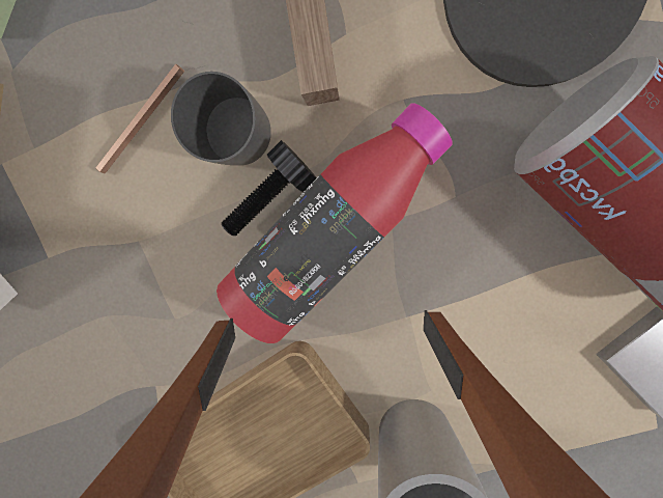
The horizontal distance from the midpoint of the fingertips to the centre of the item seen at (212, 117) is 10.7 cm.
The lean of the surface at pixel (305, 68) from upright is 90°.
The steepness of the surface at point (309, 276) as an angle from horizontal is 22°.
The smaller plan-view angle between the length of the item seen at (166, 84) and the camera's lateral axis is 47°.
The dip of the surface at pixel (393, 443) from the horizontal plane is 86°.
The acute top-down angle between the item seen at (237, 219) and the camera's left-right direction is 43°.
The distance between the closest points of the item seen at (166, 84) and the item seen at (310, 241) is 10.3 cm.
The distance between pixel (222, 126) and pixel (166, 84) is 3.9 cm.
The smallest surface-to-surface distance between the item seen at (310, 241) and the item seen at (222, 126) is 3.5 cm.
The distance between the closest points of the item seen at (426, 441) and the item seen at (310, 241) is 8.4 cm.
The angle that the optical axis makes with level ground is 80°.
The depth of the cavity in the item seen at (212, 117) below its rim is 3.6 cm.
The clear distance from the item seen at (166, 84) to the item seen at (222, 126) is 2.5 cm.
